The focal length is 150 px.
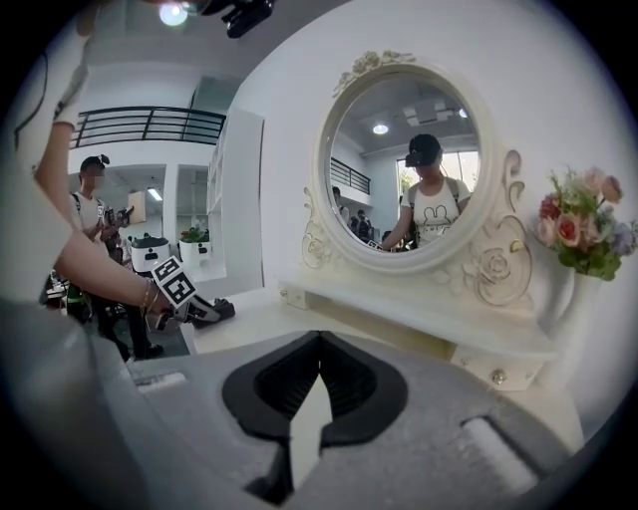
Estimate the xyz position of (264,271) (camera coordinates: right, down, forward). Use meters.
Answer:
(-0.385, 0.116, 1.006)

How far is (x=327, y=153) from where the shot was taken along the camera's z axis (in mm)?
492

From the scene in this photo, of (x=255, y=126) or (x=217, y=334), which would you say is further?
(x=255, y=126)

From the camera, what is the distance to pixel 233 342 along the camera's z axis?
11.41 inches

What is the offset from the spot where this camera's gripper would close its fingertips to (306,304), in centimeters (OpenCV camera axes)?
(-3.5, 10.2, 34.8)

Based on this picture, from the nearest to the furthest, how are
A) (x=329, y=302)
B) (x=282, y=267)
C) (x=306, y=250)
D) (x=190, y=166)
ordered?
1. (x=329, y=302)
2. (x=306, y=250)
3. (x=282, y=267)
4. (x=190, y=166)

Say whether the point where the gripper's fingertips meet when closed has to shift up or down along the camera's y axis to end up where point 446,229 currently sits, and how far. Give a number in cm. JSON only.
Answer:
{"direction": "up", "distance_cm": 10.6}

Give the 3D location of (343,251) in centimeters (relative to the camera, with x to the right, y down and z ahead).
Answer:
(7.1, -1.0, 44.9)

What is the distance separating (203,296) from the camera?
0.76 metres

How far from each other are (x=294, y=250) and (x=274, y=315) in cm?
35.7

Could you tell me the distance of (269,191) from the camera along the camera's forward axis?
849mm

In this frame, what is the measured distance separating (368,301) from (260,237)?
0.88 m

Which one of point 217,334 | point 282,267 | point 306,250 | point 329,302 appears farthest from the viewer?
point 282,267

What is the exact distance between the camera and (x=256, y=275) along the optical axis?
1.00m

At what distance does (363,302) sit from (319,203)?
1.141 feet

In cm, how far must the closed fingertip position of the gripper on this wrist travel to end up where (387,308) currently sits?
23.2

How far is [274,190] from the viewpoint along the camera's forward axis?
806 mm

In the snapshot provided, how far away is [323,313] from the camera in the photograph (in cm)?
43.8

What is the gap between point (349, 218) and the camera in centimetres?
47.0

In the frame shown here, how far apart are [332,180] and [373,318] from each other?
470 mm

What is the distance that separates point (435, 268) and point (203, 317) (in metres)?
0.55

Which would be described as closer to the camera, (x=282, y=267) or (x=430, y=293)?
(x=430, y=293)

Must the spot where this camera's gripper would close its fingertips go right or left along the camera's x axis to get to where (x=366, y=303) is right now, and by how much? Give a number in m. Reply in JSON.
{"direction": "right", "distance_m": 0.106}

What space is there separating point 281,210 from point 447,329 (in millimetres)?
795

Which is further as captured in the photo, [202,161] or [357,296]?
[202,161]

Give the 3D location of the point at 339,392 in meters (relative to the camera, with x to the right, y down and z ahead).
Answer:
(0.012, 0.089, 0.076)

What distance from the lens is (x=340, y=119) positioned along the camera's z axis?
44.0 cm
